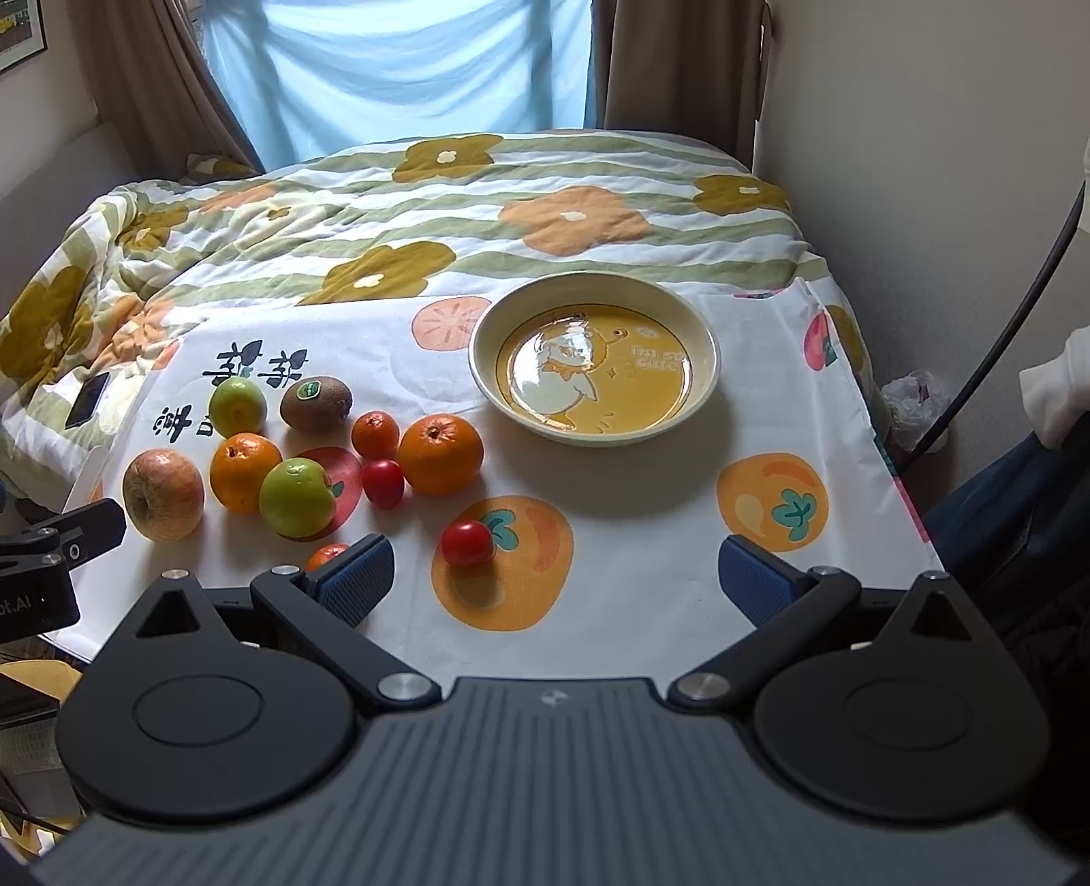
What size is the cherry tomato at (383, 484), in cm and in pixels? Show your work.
Real size: about 3.5 cm
Edges: (374, 460), (393, 508)
Size in the image = sqrt((393 - 374)^2 + (508 - 460)^2) = 52 px
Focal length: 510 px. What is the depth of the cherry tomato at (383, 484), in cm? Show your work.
Distance from the camera = focal length * real size / size in the image = 510 * 3.5 / 52 = 34.3 cm
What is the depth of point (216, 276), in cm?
91.3
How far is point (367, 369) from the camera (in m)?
0.433
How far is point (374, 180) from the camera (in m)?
1.127
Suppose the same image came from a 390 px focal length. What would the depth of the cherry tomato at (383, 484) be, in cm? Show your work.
Distance from the camera = focal length * real size / size in the image = 390 * 3.5 / 52 = 26.2 cm
